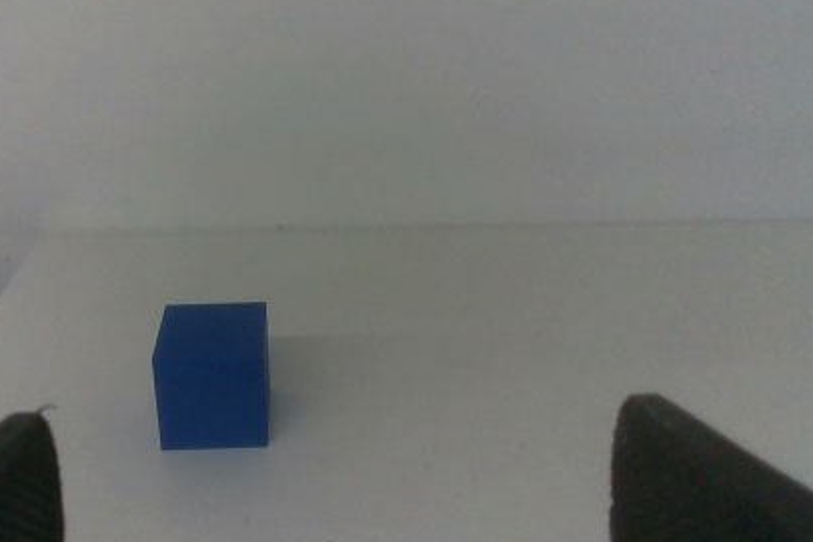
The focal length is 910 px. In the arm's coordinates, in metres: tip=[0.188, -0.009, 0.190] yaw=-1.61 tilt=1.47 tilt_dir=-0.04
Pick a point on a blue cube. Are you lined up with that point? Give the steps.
Blue cube: at (215, 375)
Where the gripper would land, going straight down: below the image
Error right in the image ≈ -0.043 m
Error up in the image ≈ 0.245 m
Image right, in the arm's axes = (cos(yaw), sin(yaw)) = (cos(-1.61), sin(-1.61)) = (-0.039, -0.999)
Image up, in the arm's axes = (-sin(yaw), cos(yaw)) = (0.999, -0.039)
Move = error right * image right + error up * image up = -0.043 * (-0.039, -0.999) + 0.245 * (0.999, -0.039) = (0.246, 0.033) m
New position = tip + move = (0.188, -0.009) + (0.246, 0.033) = (0.434, 0.024) m
Length of the move = sqrt(0.246^2 + 0.033^2) = 0.248 m
Lined up (within 0.02 m)? 0.248 >= 0.02, so no
